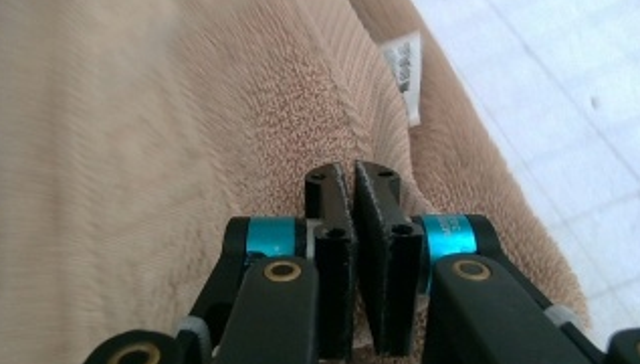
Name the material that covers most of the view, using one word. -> Fabric
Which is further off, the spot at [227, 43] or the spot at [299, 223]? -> The spot at [227, 43].
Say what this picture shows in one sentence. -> A black and blue gripper is positioned over a light brown towel that has a white tag and lies beside a pale, lined surface.
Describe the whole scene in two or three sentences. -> A soft, light brown cloth with a looped texture fills most of the view, with a small white tag sticking out near its edge. A black gripper with shiny blue parts reaches in from the bottom, its two fingers close together. To the right is a pale surface with faint lines.
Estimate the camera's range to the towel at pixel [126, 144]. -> 0.155m.
